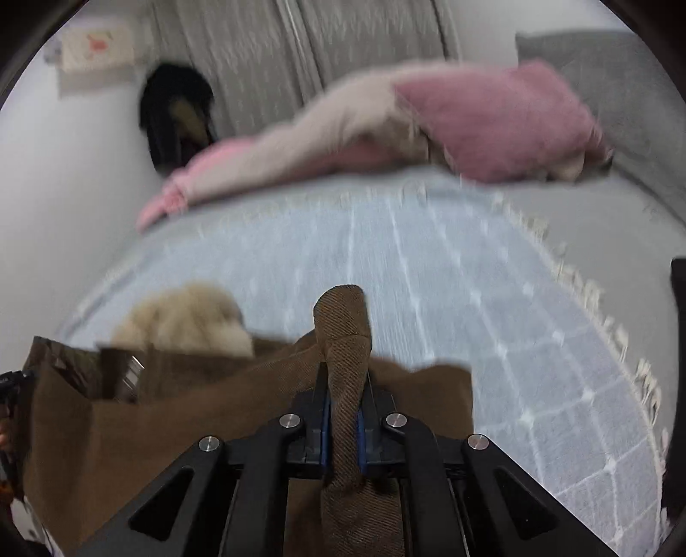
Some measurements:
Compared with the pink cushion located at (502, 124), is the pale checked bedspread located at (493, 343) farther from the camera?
no
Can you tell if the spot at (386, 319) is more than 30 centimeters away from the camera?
no
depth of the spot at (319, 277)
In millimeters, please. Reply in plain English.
Along the camera's viewing axis, the spot at (319, 277) is 328 millimeters out.
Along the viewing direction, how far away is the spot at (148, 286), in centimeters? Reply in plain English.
In this image, the depth of the spot at (148, 286) is roughly 43.3 centimeters.
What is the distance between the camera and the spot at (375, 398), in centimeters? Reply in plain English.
The spot at (375, 398) appears at a camera distance of 9.6 centimeters.
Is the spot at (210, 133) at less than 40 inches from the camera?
no
